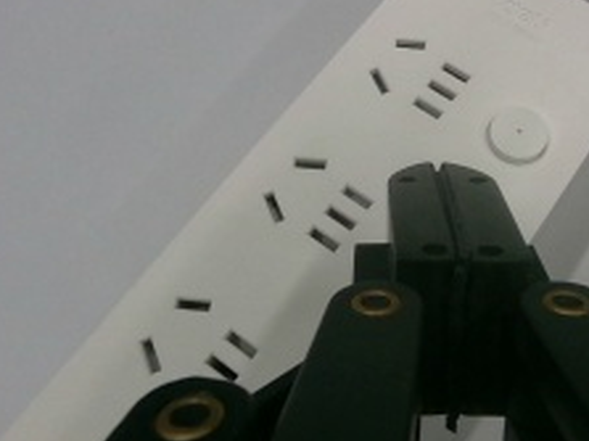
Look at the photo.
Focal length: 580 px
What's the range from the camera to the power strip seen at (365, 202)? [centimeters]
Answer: 13.5 centimeters
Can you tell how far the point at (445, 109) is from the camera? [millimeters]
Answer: 140 millimeters
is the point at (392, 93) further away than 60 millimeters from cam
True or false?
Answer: true
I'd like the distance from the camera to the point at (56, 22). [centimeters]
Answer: 20.9 centimeters
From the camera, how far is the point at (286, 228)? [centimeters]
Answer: 13.6 centimeters
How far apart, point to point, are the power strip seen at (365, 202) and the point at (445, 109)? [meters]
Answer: 0.032 meters
